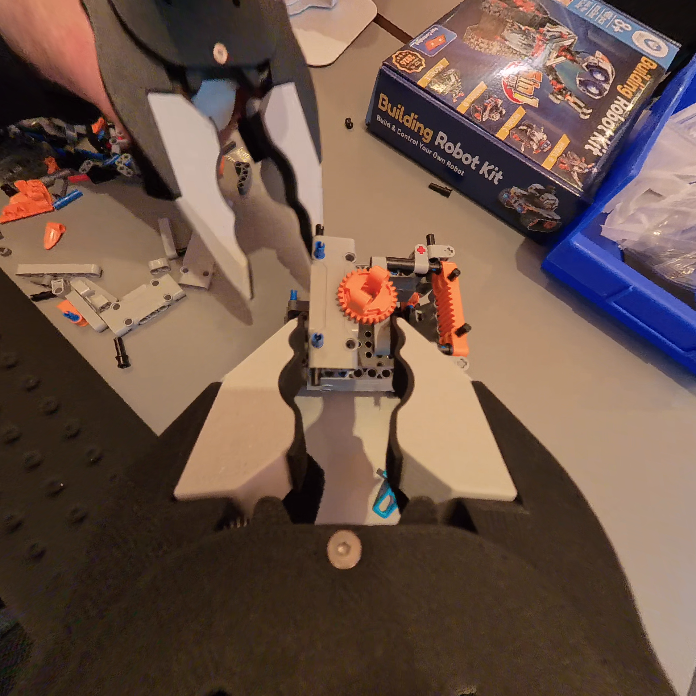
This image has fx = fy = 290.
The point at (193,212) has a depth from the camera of 0.15 m.
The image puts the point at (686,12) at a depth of 0.79 m.
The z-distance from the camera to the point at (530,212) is 0.28 m.
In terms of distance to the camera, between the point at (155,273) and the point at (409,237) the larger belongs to the point at (409,237).
